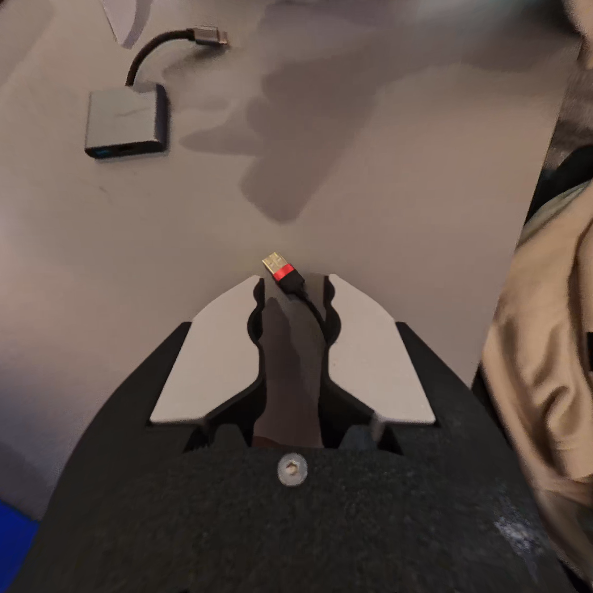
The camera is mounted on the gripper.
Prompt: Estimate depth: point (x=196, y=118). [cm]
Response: Approximately 19.3cm.

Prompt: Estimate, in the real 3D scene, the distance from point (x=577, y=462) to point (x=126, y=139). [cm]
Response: My estimate is 42.7cm.

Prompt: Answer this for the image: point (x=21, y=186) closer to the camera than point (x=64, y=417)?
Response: no

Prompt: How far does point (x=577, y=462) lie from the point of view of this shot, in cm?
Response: Approximately 20.1cm.

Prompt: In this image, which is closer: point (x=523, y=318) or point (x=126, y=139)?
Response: Going with point (x=126, y=139).

